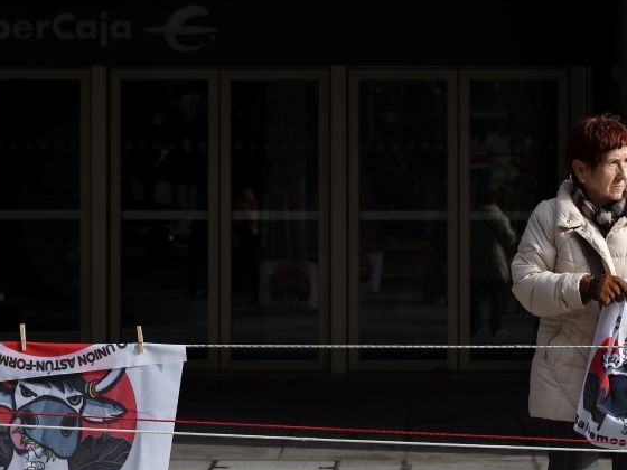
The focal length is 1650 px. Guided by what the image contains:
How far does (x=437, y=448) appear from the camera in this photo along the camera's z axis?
32.2ft

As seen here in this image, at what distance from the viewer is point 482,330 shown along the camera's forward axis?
13473 mm

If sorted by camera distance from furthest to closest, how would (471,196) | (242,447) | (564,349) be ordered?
1. (471,196)
2. (242,447)
3. (564,349)

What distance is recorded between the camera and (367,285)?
44.4ft

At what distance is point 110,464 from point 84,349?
0.45 m

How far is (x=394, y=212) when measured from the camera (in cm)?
1353

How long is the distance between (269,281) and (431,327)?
1.38 metres

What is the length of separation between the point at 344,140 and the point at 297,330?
5.26ft

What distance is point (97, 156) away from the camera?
44.4 feet

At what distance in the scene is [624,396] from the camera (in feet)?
19.3

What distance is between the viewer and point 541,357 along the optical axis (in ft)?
20.1

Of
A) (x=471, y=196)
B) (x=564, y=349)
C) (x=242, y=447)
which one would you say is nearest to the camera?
(x=564, y=349)

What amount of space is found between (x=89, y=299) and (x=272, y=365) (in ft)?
5.19

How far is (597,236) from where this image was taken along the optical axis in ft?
19.8

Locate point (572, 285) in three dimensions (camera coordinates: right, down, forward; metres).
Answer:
(0.93, 0.18, 5.89)

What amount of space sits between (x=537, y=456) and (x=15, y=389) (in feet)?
13.5

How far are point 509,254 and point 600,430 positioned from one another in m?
7.56

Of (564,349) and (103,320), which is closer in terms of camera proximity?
(564,349)

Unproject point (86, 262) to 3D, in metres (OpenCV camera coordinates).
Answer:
(-1.84, 0.22, 13.55)

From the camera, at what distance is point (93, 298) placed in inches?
533

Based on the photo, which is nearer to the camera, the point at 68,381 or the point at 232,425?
the point at 68,381

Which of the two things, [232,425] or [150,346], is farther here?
[232,425]

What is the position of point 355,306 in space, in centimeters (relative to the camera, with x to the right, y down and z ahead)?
(34, 58, 1350)
